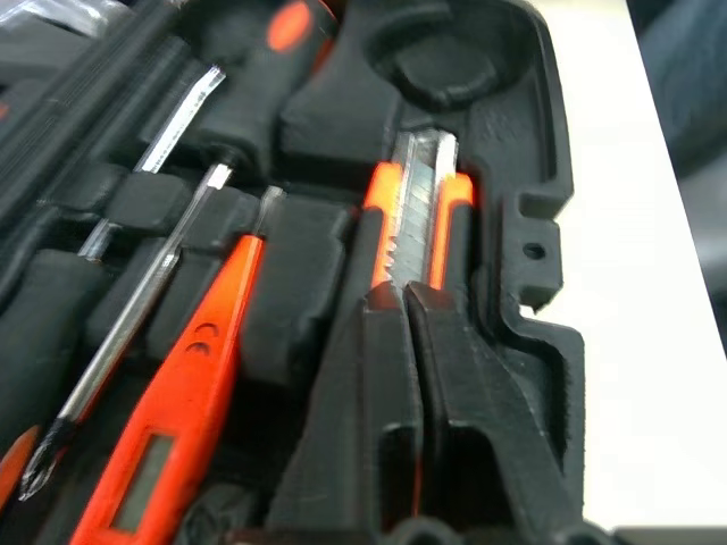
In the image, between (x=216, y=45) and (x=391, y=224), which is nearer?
(x=391, y=224)

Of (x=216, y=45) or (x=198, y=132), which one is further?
(x=216, y=45)

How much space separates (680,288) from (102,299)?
151 mm

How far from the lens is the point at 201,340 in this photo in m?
0.09

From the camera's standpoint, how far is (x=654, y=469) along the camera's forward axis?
95mm

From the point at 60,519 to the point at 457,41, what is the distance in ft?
0.59

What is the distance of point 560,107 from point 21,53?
0.609ft

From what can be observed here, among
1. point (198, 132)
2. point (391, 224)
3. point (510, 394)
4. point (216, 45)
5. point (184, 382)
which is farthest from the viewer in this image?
point (216, 45)

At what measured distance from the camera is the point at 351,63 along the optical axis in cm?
15.3

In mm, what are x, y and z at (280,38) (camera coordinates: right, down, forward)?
(-31, -86, 159)

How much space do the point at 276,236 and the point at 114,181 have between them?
0.05 metres

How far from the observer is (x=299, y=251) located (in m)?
0.11

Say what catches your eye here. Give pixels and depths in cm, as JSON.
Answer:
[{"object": "utility knife", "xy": [415, 216], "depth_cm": 11.8}, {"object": "screwdriver", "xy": [148, 307], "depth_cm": 10.2}, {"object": "orange tester pen", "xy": [181, 425], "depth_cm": 8.2}]

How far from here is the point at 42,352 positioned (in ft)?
0.30

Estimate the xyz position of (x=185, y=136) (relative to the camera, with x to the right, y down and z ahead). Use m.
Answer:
(-0.055, -0.043, 0.136)

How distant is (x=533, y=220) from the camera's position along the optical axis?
0.357 ft

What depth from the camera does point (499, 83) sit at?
0.495 ft

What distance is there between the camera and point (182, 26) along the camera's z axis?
16.1 centimetres
